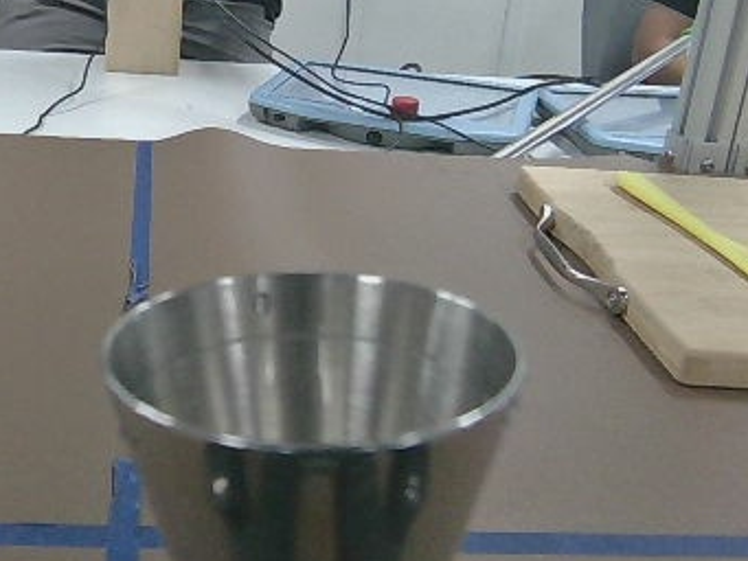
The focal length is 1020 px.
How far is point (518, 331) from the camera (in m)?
0.468
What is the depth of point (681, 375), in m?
0.427
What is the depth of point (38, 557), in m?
0.307
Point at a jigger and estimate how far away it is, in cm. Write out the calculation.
Location: (323, 513)
Edges: (143, 475), (481, 475)
Apparent size = 481 − 143 = 338 px
Real size ≈ 6.7 cm
Depth = focal length × real size ÷ apparent size = 1020 × 6.7 ÷ 338 = 20.2 cm
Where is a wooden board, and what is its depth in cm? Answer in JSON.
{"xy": [703, 321], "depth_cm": 45.0}
